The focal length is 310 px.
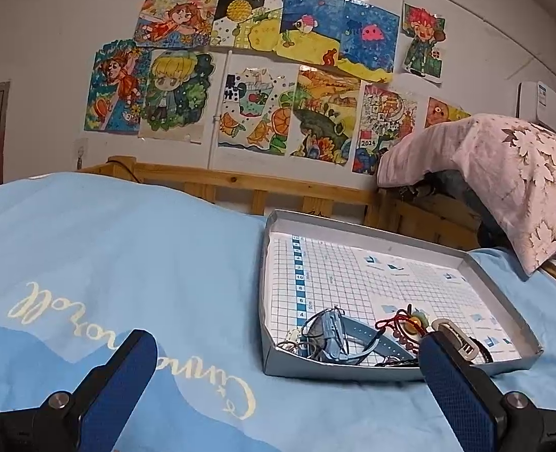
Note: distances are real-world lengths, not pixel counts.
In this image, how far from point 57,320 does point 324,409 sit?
0.670 feet

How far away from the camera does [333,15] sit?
41.60 inches

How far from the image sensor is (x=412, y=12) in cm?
107.8

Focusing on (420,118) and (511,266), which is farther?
(420,118)

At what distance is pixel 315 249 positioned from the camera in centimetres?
42.6

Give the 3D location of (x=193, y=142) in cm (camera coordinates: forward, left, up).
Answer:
(113.4, 31.9, 31.8)

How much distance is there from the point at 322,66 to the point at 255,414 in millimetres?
1210

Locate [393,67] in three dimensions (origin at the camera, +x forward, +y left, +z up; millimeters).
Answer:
(1145, -478, 676)

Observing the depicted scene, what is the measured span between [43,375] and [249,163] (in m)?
1.11

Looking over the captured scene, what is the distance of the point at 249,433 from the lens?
177 mm

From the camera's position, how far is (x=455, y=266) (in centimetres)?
48.2

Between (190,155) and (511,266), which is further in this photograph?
(190,155)

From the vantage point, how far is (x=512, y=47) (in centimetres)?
116.3

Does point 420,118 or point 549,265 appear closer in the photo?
point 549,265

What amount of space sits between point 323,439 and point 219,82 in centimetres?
116.4

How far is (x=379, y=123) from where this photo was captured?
3.963 ft

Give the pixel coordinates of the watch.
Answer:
[334,337]

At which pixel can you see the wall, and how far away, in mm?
(259, 58), 1077 mm

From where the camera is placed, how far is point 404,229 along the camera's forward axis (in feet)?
3.75
